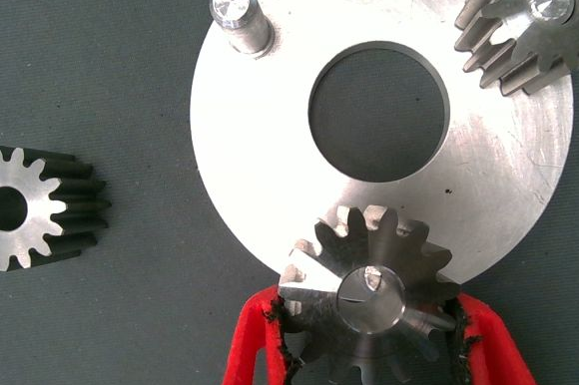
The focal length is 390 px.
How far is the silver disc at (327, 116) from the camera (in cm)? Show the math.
True size ≈ 13.5 cm
Opposite edges: (192, 109), (570, 130)
Size in pixels = √((570 - 192)² + (130 - 109)²) = 379 px
Distance = focal length · true size / size in pixels = 390 · 13.5 / 379 = 13.9 cm
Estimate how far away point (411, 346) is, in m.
0.086
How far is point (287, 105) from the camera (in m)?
0.140
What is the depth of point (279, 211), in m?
0.142
